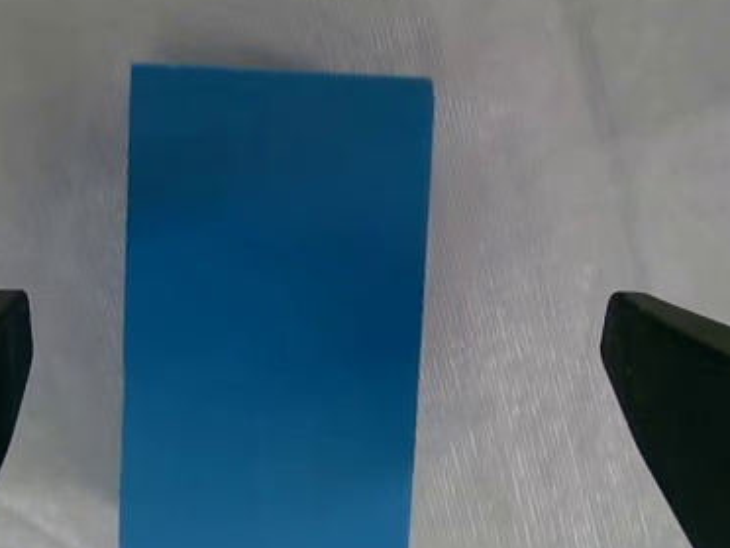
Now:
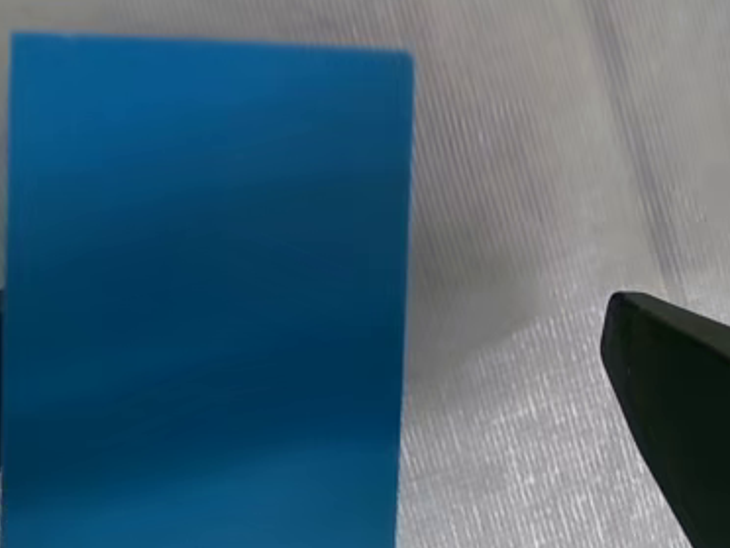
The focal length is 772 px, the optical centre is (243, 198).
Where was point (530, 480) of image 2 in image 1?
[516, 410]
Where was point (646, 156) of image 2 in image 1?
[617, 148]
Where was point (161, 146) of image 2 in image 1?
[247, 155]
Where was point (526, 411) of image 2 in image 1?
[514, 356]
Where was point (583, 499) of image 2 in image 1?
[558, 425]
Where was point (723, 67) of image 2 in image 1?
[683, 75]
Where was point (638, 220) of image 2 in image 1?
[609, 202]
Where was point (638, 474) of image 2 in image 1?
[604, 408]
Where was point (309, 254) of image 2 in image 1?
[355, 236]
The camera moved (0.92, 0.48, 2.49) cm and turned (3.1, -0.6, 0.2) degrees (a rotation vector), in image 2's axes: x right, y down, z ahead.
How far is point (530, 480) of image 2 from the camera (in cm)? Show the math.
Same point in image 1: (516, 410)
Lens distortion: small
With the camera's turn undone = (516, 410) rotated by (-3.1, 0.6, -0.2) degrees = (531, 456)
Shift in y = 456 - 480 = -24 px
Pixels from centre = 456 - 198 = 258 px
Depth = (focal length · move down - pixels from centre · move ahead) / shift = (772 · 0.48 - 258 · 2.49) / (-24) = (370.56 - 642.42) / (-24) = -271.86 / (-24) = 11.3 cm
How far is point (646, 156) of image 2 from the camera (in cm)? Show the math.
Same point in image 1: (617, 148)
Lens distortion: small
With the camera's turn undone = (617, 148) rotated by (-3.1, 0.6, -0.2) degrees = (626, 188)
Shift in y = 188 - 156 = 32 px
Pixels from centre = 188 - 198 = -10 px
Depth = (focal length · move down - pixels from centre · move ahead) / shift = (772 · 0.48 - (-10) · 2.49) / 32 = (370.56 - (-24.9)) / 32 = 395.46 / 32 = 12.4 cm
